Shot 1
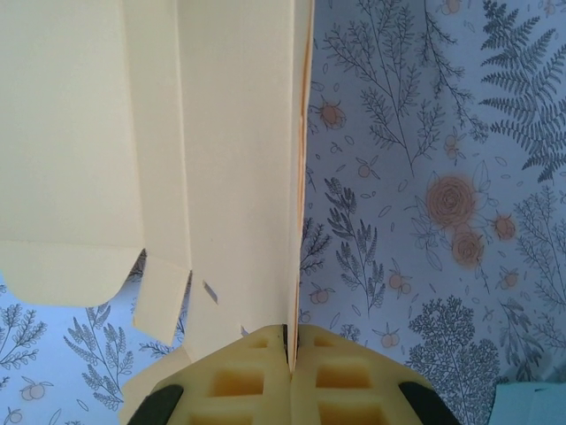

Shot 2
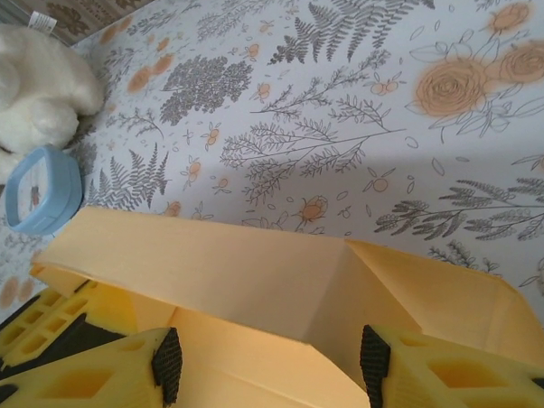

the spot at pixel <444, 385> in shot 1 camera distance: 0.283 m.
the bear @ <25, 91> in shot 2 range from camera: 0.386 m.
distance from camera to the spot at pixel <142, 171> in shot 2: 0.367 m.
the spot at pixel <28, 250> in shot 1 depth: 0.206 m.
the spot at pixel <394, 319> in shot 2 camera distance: 0.127 m.
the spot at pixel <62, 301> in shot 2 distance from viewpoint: 0.179 m.
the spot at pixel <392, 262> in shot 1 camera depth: 0.269 m.
